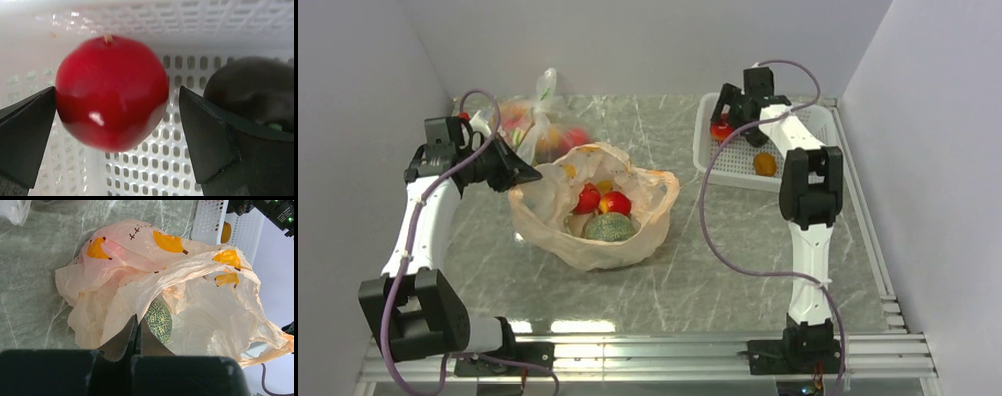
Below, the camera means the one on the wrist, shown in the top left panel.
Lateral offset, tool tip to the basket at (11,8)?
Left 4.4 centimeters
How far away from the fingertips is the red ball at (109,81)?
About 3.4 centimeters
